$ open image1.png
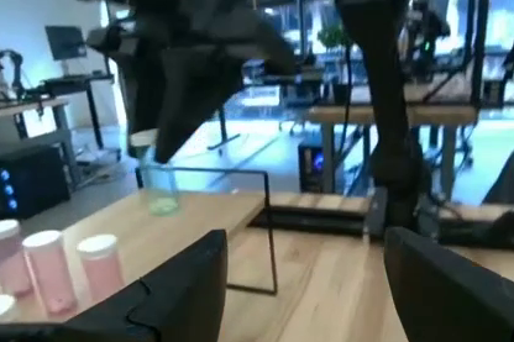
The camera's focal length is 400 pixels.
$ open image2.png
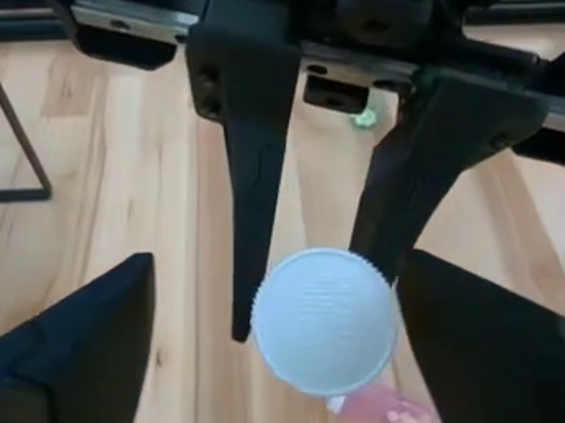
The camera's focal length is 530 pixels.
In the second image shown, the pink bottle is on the right.
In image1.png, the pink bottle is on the left.
